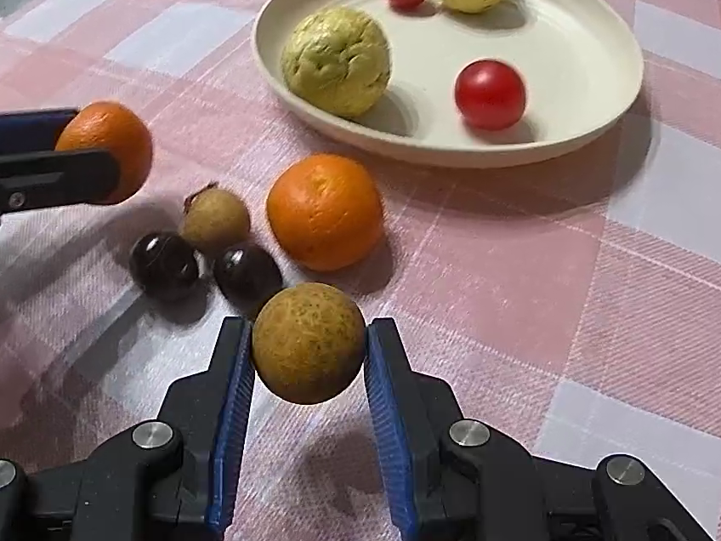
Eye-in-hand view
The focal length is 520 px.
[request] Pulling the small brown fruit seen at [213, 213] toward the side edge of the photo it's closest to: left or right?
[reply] left
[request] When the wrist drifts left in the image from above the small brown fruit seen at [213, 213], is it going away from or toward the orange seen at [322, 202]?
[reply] away from
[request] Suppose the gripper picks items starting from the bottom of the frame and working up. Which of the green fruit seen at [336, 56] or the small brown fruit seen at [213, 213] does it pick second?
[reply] the green fruit
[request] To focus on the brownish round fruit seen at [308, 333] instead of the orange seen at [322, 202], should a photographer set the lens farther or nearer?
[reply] nearer
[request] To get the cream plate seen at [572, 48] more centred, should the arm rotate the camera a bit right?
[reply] yes
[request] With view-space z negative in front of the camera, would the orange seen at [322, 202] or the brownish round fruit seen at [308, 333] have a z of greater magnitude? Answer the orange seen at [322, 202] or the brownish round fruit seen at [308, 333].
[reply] the orange
